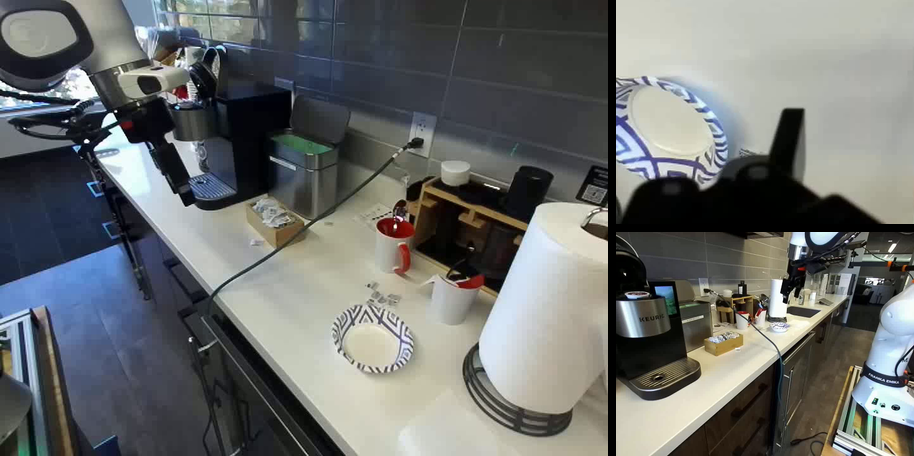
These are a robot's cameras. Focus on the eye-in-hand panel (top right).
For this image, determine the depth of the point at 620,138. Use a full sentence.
The point at 620,138 lies at roughly 0.572 meters from the camera.
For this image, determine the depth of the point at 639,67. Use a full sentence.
The point at 639,67 lies at roughly 0.536 meters from the camera.
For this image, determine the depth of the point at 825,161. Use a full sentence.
The point at 825,161 lies at roughly 0.532 meters from the camera.
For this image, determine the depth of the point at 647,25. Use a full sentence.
The point at 647,25 lies at roughly 0.501 meters from the camera.
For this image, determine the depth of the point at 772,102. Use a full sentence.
The point at 772,102 lies at roughly 0.507 meters from the camera.
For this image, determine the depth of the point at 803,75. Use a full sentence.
The point at 803,75 lies at roughly 0.475 meters from the camera.
